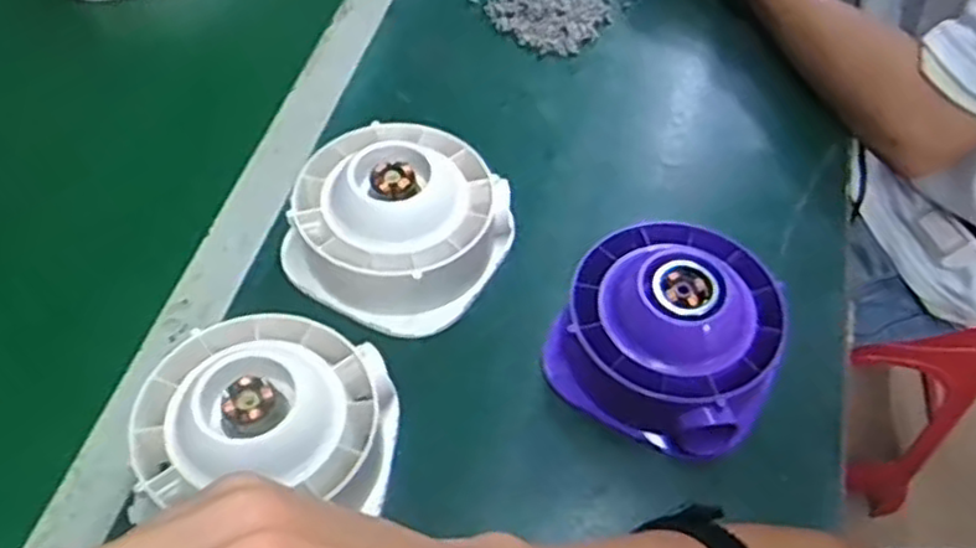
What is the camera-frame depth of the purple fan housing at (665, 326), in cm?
49.5
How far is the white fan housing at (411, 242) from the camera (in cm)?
53.4
